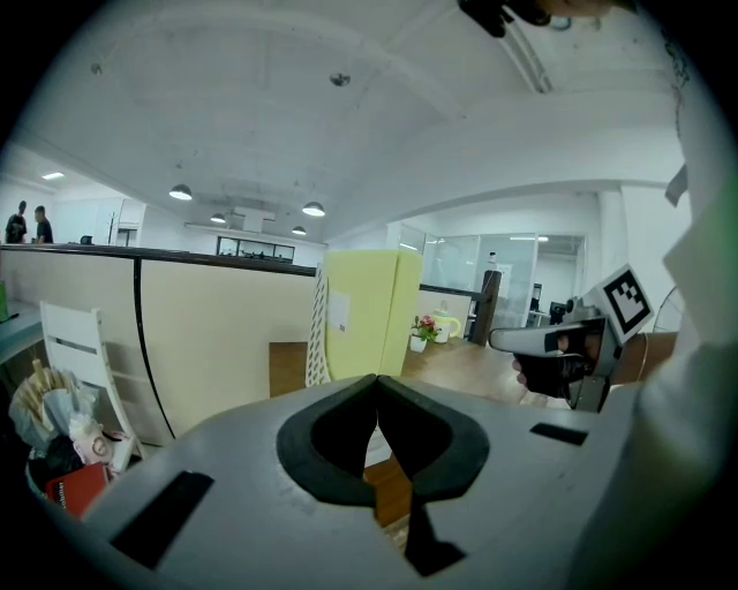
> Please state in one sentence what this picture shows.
The picture is a wide-angle view from a gripper in a bright indoor office space, with a pale yellow upright object directly ahead and another hand-held gripper device at the right.
> How far from the spot at pixel (445, 140) is the holder located at (316, 342)? [millimetres] Tell me briefly.
Roughly 3252 millimetres in a straight line.
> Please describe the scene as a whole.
The scene is a white-walled office interior with hanging dome lamps, glass partitions and a long cream-coloured divider, seen through a fisheye lens. A pale yellow upright object stands ahead near a wooden surface bearing a small potted plant with red flowers, while a white chair and assorted items are at the left. A hand holds a device with a black-and-white square marker at the right, and two people are visible in the far left background.
> how far past the point located at (360, 315) is the spot at pixel (329, 171), depth-wise
[millimetres] Tell me briefly.
Around 3344 millimetres, I think.
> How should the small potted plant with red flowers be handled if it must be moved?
It should be grasped gently by its white pot and kept upright, without squeezing the flowers or leaves.
